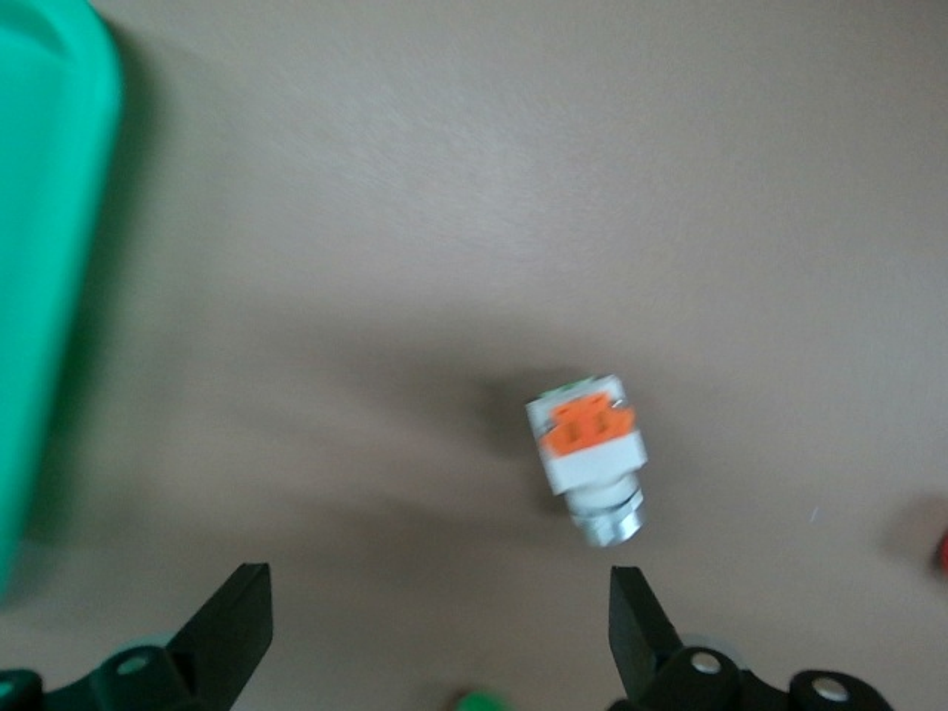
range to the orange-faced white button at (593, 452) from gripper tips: 9.5 centimeters.
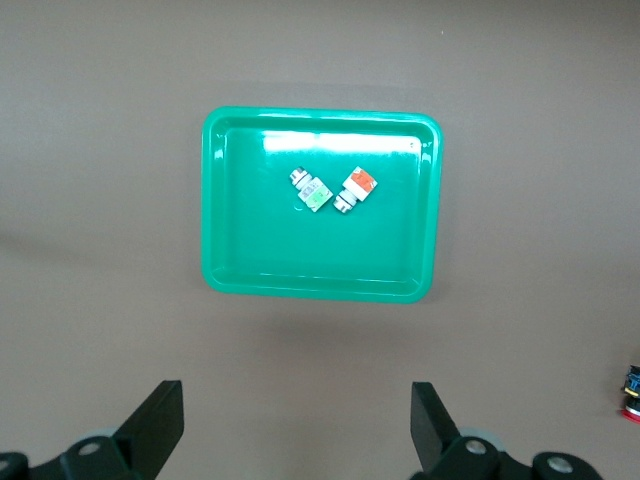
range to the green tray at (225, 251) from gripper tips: 44.4 centimeters.
